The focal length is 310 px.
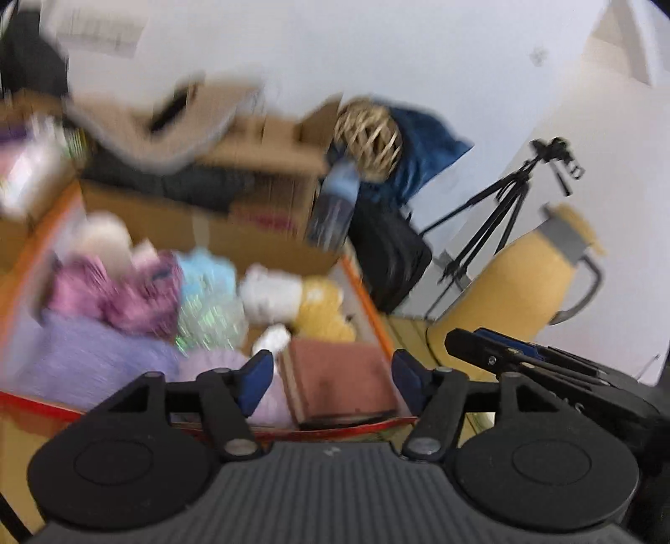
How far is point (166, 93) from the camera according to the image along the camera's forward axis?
1.985 feet

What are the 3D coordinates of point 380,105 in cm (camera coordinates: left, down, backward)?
(-12.3, -45.8, -72.6)

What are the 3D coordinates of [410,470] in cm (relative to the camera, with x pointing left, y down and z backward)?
(-1.5, 3.8, -5.2)

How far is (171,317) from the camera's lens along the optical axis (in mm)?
235

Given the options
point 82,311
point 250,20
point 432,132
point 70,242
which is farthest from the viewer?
point 432,132

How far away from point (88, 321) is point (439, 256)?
1395mm

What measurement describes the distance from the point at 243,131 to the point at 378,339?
0.576 metres

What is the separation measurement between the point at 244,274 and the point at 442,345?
0.316 m

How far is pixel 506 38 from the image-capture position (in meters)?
0.728

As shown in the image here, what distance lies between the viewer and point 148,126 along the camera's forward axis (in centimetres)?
50.6

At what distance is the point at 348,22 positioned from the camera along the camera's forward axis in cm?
62.1

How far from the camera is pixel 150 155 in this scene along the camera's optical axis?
1.060 ft

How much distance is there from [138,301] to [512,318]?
17.66 inches

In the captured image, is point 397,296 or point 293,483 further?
point 397,296

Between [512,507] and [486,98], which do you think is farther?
[486,98]

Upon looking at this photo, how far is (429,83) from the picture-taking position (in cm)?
81.1

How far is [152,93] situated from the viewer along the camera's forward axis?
58.9cm

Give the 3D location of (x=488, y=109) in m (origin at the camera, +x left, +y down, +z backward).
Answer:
(-0.575, -0.634, -0.930)

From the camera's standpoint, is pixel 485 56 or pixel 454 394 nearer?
pixel 454 394

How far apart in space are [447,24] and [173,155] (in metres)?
0.898

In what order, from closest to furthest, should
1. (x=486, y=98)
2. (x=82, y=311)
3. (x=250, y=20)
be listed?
(x=82, y=311), (x=250, y=20), (x=486, y=98)

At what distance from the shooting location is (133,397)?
0.075 m

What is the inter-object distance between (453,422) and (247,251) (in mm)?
328
